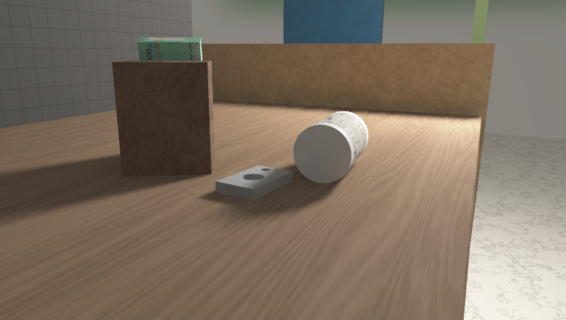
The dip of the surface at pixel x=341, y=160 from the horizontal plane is 90°.
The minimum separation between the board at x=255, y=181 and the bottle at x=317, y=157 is 0.3 inches.
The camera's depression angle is 14°.
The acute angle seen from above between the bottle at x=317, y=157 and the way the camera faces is 20°.
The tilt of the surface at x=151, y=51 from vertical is 21°.
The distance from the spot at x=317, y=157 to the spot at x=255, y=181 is 3.0 inches.
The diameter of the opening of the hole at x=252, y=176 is 0.9 inches.
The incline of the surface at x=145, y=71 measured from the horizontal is 90°.
